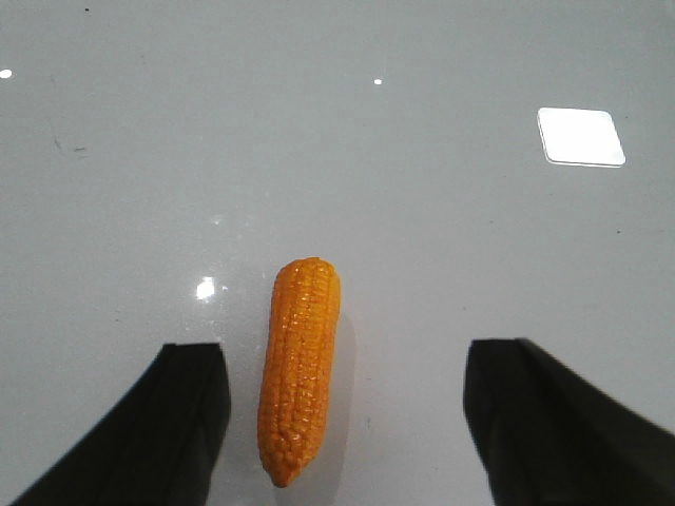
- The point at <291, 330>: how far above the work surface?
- 4 cm
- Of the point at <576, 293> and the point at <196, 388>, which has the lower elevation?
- the point at <576, 293>
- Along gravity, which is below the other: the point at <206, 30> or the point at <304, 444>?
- the point at <206, 30>
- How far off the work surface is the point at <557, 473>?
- 24 cm
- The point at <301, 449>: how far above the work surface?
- 3 cm
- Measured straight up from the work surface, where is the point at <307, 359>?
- 4 cm
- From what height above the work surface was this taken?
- 32 cm
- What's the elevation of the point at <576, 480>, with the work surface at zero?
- 24 cm
